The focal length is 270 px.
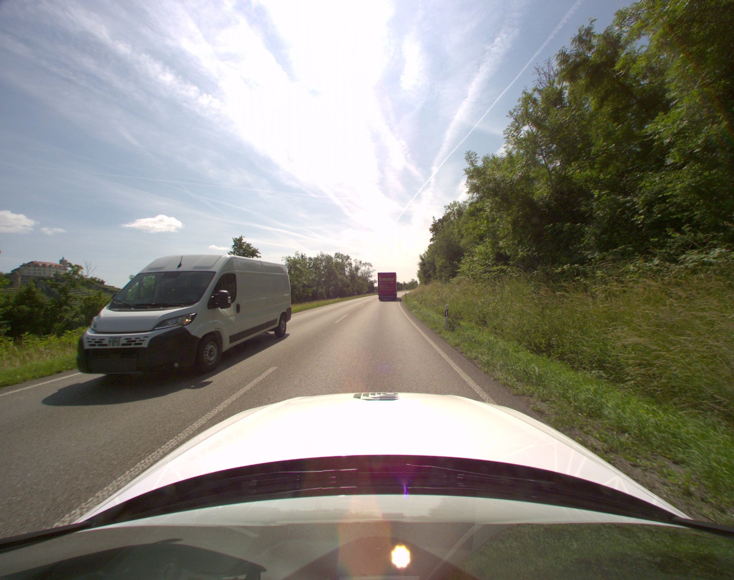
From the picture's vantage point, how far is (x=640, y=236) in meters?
7.55

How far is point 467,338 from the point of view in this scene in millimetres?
7953

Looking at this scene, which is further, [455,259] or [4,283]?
[455,259]

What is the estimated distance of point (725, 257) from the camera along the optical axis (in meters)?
4.73

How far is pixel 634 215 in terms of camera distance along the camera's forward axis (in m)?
7.06

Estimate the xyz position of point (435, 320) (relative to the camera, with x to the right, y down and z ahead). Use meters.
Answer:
(3.09, 1.53, 13.29)

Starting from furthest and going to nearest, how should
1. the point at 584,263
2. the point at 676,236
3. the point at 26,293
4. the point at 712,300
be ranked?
1. the point at 26,293
2. the point at 584,263
3. the point at 676,236
4. the point at 712,300

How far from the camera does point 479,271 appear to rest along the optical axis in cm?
1639

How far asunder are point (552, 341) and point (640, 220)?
14.7ft

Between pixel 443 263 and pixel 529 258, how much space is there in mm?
18172

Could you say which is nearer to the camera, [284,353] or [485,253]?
[284,353]

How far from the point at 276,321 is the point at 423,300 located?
19749 mm

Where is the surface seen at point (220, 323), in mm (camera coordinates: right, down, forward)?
(-3266, 755, 5914)

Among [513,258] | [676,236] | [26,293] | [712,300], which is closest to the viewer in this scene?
[712,300]

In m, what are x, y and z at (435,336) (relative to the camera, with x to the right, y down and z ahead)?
(2.10, 1.56, 9.08)

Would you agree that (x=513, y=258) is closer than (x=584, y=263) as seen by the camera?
No

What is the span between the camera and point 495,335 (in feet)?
28.5

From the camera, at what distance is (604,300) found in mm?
6299

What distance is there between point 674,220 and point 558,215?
520cm

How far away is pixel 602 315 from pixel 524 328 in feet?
5.64

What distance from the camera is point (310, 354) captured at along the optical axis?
6664 mm

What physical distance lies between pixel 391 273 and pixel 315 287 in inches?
1796

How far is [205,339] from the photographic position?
223 inches
